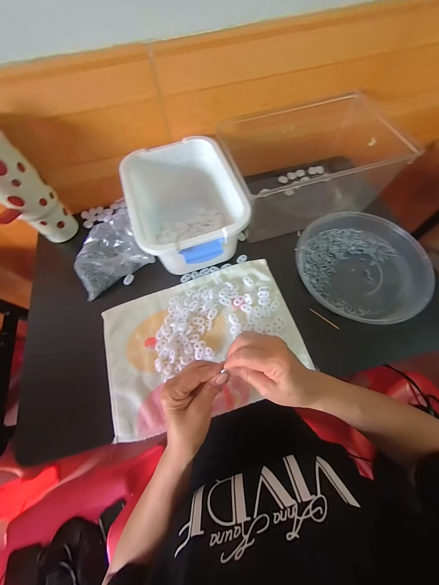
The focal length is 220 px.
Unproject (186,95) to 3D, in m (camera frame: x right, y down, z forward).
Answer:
(-0.059, -0.359, 0.395)

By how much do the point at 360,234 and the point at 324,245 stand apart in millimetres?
91

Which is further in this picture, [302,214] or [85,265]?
[302,214]

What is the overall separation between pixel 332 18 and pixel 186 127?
283mm

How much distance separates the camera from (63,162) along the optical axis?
1.747ft

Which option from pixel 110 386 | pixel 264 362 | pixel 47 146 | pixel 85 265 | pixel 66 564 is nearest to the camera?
pixel 264 362

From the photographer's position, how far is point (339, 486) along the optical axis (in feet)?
0.79

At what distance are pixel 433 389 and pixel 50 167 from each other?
112.4 centimetres

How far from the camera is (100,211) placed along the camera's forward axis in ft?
1.74

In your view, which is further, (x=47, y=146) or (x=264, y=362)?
(x=47, y=146)

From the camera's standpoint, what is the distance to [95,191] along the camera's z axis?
2.039 feet

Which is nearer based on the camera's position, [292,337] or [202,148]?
[292,337]

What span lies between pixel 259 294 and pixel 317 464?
255 millimetres

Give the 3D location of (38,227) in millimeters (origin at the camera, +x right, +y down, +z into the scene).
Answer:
(-376, -136, 452)

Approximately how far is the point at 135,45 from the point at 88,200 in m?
0.40

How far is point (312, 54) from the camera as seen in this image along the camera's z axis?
37.7 cm

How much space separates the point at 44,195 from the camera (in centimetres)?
41.5

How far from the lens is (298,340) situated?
37.8 centimetres

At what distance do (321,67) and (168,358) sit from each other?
0.59m

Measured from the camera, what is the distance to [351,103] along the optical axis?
455mm

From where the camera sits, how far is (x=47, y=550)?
61.4 cm

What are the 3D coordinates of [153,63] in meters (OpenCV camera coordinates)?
(-0.104, -0.361, 0.343)

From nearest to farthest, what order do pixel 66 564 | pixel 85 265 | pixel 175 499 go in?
pixel 175 499, pixel 85 265, pixel 66 564
